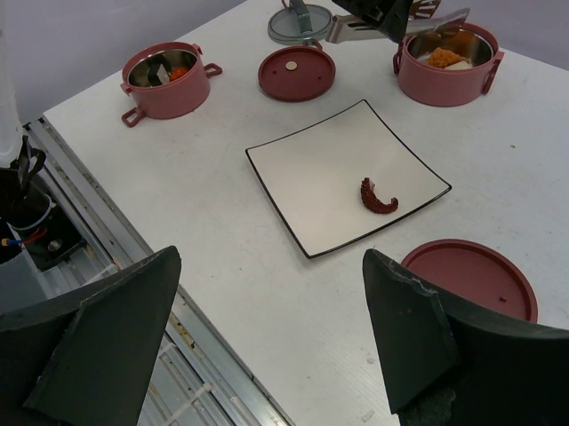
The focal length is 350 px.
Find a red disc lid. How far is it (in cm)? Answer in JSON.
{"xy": [467, 268], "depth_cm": 40.9}
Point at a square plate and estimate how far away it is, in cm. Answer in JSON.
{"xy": [311, 170], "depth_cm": 51.4}
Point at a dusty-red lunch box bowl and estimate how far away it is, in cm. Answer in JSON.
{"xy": [433, 86], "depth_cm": 54.8}
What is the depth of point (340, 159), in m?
0.522
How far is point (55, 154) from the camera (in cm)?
63.3
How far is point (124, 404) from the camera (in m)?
0.100
